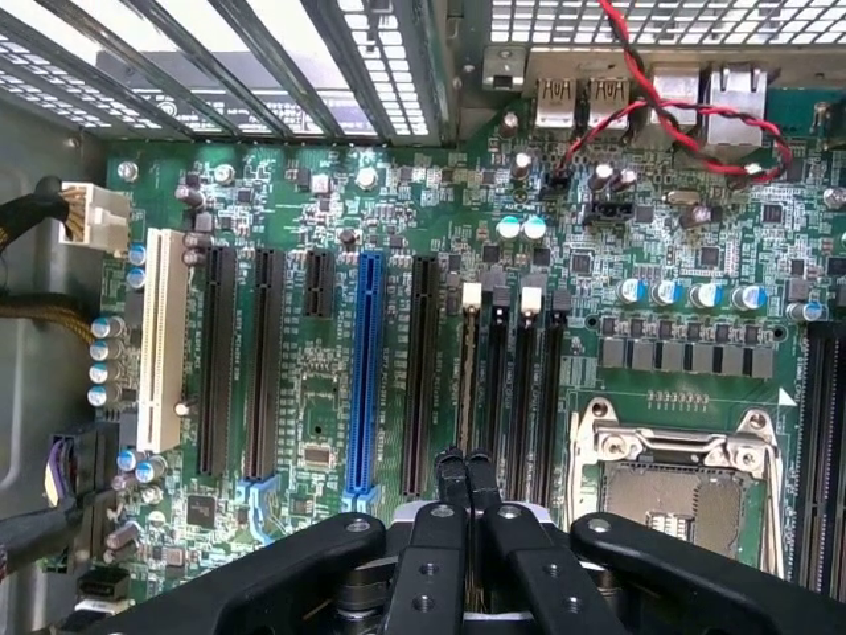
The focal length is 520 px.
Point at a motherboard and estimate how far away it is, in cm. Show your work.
Pixel: (341, 314)
Edge pixels: (96, 358), (807, 333)
Span in the image = √((807 − 96)² + (358 − 333)²) = 711 px
Real span ≈ 27.0 cm
Depth = focal length × real span / span in the image = 520 × 27.0 / 711 = 19.7 cm
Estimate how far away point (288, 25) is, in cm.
12.2
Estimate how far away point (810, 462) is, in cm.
18.4
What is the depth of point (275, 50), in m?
0.13
